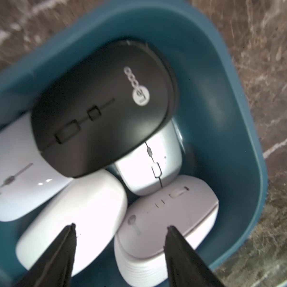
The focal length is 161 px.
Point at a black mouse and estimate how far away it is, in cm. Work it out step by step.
Pixel: (104, 112)
Edge pixels: (41, 155), (163, 64)
Size in pixels = sqrt((163 - 41)^2 + (155 - 64)^2) = 152 px
True size: about 8.9 cm
Depth = focal length * true size / size in pixels = 161 * 8.9 / 152 = 9.4 cm
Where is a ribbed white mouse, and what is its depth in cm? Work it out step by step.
Pixel: (181, 206)
Edge pixels: (119, 271), (206, 183)
Size in pixels = sqrt((206 - 119)^2 + (271 - 183)^2) = 124 px
True size: about 9.4 cm
Depth = focal length * true size / size in pixels = 161 * 9.4 / 124 = 12.2 cm
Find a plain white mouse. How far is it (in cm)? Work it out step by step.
Pixel: (83, 211)
Edge pixels: (48, 203), (102, 251)
Size in pixels = sqrt((102 - 48)^2 + (251 - 203)^2) = 72 px
True size: about 5.8 cm
Depth = focal length * true size / size in pixels = 161 * 5.8 / 72 = 13.0 cm
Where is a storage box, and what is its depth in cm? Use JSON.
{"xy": [218, 104], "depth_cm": 10.1}
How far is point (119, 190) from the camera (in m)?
0.136
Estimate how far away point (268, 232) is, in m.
0.218
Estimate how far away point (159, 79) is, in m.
0.089
